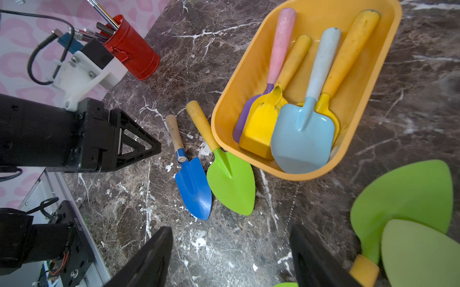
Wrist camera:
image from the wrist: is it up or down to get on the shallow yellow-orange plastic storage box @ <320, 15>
It has to go up to point at the shallow yellow-orange plastic storage box.
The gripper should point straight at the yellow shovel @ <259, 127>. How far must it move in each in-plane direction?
That's 0.045 meters to the right and 0.001 meters up.
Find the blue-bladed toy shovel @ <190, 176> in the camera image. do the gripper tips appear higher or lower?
The gripper tips are lower in the camera image.
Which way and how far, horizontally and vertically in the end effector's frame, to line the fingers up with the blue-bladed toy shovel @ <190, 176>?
Aligning the claw with the blue-bladed toy shovel @ <190, 176> in gripper coordinates takes 0.067 meters to the left and 0.086 meters down.
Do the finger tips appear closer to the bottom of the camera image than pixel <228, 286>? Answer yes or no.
No.
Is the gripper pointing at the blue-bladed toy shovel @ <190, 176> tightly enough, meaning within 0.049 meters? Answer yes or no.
No
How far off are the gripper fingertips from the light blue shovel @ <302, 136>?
Estimated at 0.159 meters.
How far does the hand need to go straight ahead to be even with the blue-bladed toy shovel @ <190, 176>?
Roughly 0.165 meters ahead of the tips.
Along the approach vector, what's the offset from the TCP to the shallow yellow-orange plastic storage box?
About 0.235 meters.
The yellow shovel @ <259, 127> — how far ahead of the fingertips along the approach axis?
Approximately 0.164 meters.
